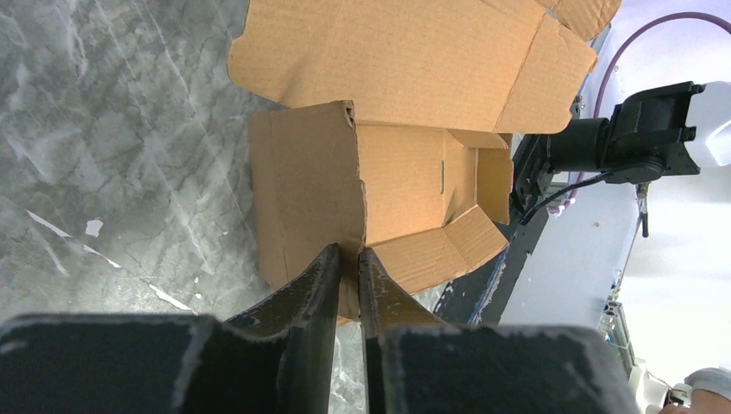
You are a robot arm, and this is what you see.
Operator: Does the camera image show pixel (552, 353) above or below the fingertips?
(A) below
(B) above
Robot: A
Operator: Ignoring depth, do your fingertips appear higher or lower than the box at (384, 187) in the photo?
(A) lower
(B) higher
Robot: A
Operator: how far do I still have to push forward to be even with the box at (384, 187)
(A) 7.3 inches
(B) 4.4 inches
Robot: B
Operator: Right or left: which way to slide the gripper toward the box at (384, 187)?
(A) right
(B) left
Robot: A
